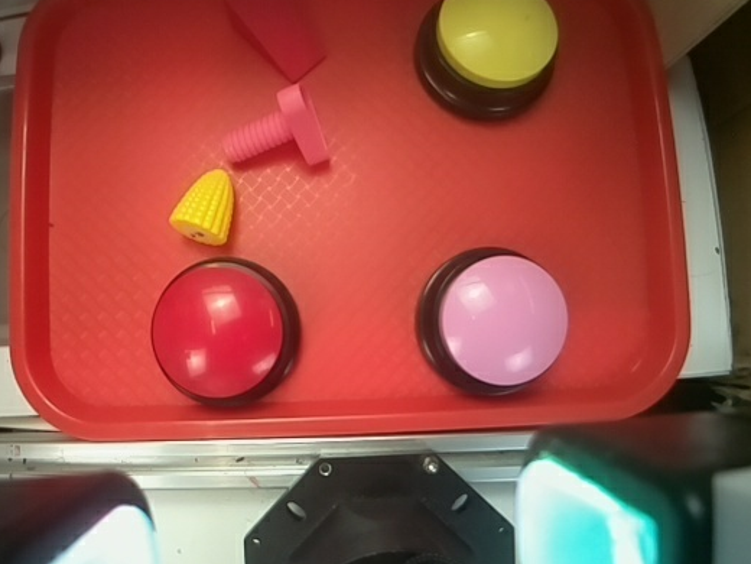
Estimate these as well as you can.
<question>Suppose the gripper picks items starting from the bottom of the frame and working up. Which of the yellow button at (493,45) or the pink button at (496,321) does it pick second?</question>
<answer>the yellow button</answer>
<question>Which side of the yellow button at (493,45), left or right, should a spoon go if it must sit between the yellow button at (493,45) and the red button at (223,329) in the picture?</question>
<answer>left</answer>
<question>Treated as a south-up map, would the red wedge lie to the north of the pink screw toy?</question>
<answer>no</answer>
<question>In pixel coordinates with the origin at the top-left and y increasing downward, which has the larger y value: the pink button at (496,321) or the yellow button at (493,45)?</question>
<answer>the pink button</answer>
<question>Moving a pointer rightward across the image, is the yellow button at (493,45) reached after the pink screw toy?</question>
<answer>yes</answer>
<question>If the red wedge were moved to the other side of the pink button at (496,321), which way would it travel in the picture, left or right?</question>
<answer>right</answer>
